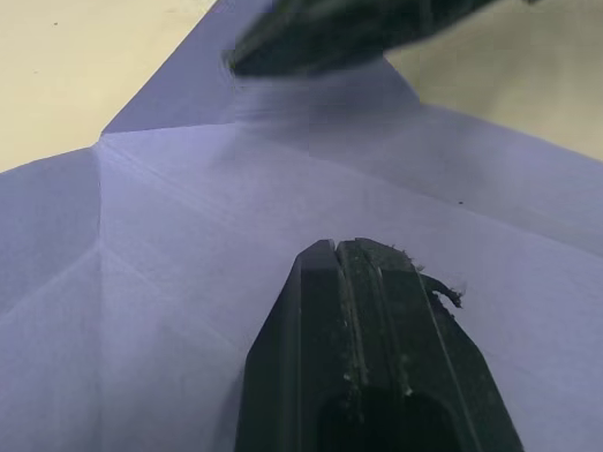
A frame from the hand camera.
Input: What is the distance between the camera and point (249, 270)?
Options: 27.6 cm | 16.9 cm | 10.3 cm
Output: 10.3 cm
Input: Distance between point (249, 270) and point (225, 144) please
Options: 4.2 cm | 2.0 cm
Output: 4.2 cm
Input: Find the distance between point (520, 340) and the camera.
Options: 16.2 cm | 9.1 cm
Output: 9.1 cm
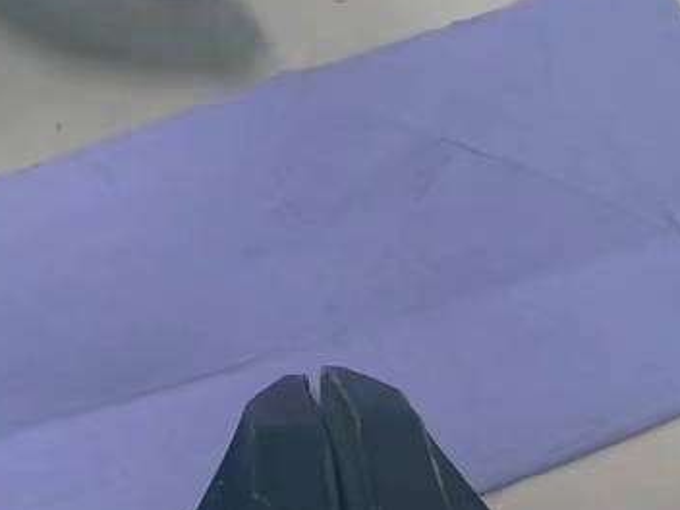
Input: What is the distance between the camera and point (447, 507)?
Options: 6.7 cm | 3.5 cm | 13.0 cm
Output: 6.7 cm
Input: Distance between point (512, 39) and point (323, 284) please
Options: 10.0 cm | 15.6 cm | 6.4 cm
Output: 6.4 cm
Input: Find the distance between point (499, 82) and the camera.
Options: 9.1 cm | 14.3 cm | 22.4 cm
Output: 14.3 cm
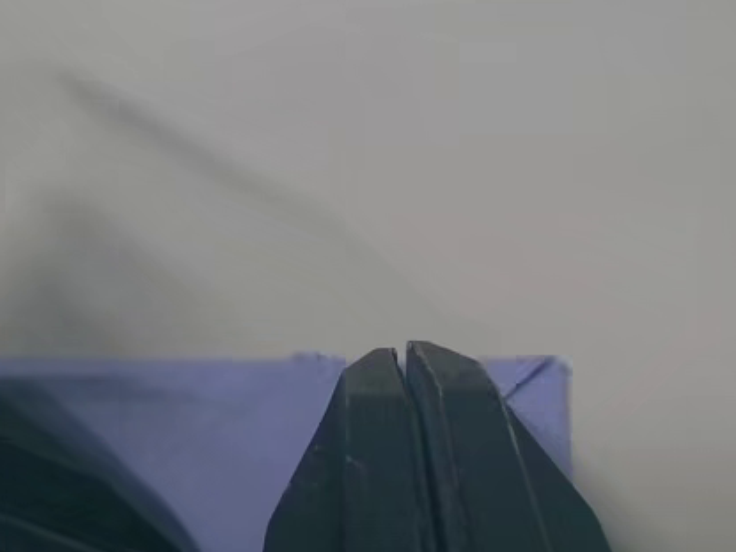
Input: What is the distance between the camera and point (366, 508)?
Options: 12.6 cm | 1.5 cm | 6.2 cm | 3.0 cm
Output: 6.2 cm
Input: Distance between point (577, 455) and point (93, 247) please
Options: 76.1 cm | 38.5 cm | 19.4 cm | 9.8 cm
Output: 9.8 cm
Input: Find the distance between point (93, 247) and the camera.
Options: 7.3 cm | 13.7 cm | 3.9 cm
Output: 13.7 cm
